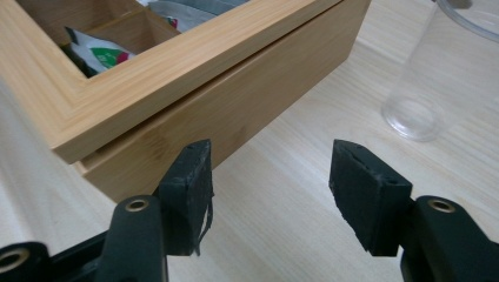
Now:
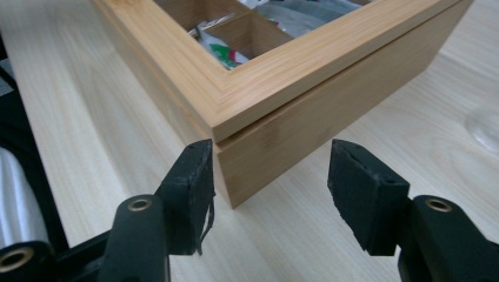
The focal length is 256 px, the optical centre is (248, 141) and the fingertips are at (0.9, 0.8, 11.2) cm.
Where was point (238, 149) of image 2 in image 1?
[114, 165]
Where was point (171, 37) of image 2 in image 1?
[26, 42]
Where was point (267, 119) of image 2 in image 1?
[144, 129]
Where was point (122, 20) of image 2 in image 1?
out of view
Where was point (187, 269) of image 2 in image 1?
out of view
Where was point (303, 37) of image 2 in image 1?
[182, 34]
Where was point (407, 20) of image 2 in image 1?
[297, 12]
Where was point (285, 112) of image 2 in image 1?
[167, 119]
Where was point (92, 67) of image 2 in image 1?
out of view
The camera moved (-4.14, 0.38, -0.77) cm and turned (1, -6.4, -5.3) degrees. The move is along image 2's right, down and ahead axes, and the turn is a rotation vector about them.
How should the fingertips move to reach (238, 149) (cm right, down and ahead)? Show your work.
Match in image 1: (114, 165)
Lens distortion: small
Without the rotation = (114, 165) rotated by (-1, 6.4, 5.3) degrees = (147, 158)
Shift in x = 147 − 238 = -91 px
Pixels from centre = 147 − 248 = -101 px
Depth = (focal length × move right − pixels from centre × move ahead) / shift = (256 × (-4.14) − (-101) × (-0.77)) / (-91) = (-1059.84 − 77.77) / (-91) = -1137.61 / (-91) = 12.5 cm
Right of the camera = (x − centre x) × depth / focal length = (238 − 248) × 12.5 / 256 = -0.5 cm
Down from the camera = (y − centre y) × depth / focal length = (149 − 141) × 12.5 / 256 = 0.4 cm
Offset = (right, down, depth) − fingertips = (-0.5, 0.4, 12.5) − (0.9, 0.8, 11.2) = (-1.4, -0.4, 1.3) cm
Between the fingers? maybe
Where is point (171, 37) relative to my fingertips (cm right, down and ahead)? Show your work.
Match in image 1: (26, 42)
Lens distortion: small
Without the rotation = (26, 42) rotated by (-1, 6.4, 5.3) degrees = (82, 38)
Shift in x = 82 − 171 = -89 px
Pixels from centre = 82 − 248 = -166 px
Depth = (focal length × move right − pixels from centre × move ahead) / shift = (256 × (-4.14) − (-166) × (-0.77)) / (-89) = (-1059.84 − 127.82) / (-89) = -1187.66 / (-89) = 13.3 cm
Right of the camera = (x − centre x) × depth / focal length = (171 − 248) × 13.3 / 256 = -4.0 cm
Down from the camera = (y − centre y) × depth / focal length = (37 − 141) × 13.3 / 256 = -5.4 cm
Offset = (right, down, depth) − fingertips = (-4.0, -5.4, 13.3) − (0.9, 0.8, 11.2) = (-4.9, -6.2, 2.1) cm
Between the fingers? no
